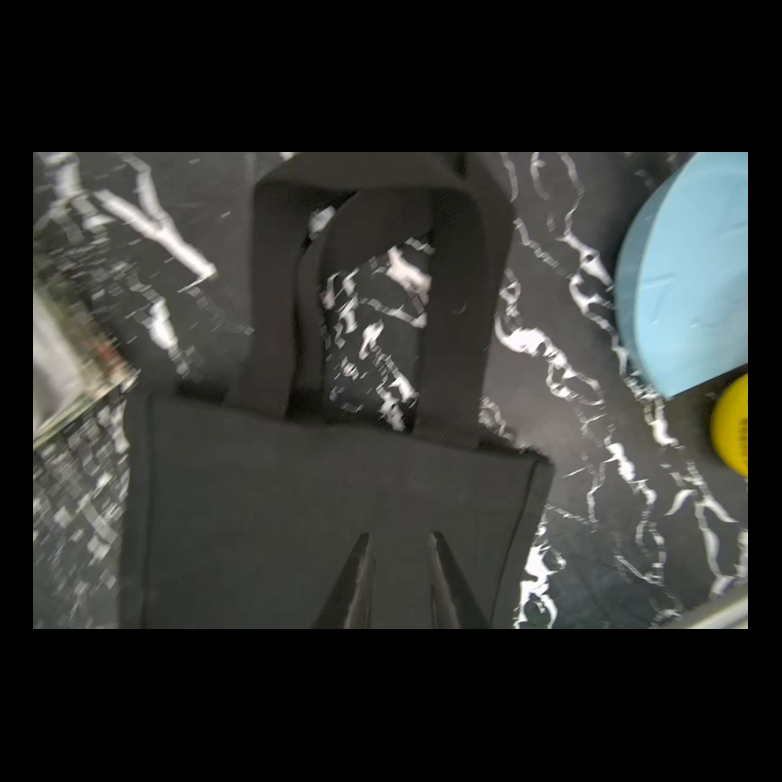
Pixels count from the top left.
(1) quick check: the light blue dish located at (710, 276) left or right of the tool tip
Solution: right
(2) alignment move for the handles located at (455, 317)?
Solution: 0.032 m right, 0.051 m up
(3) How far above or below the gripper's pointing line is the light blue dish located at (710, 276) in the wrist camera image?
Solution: 0.074 m up
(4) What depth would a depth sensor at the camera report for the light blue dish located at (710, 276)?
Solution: 0.174 m
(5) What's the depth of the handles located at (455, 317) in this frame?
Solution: 0.175 m
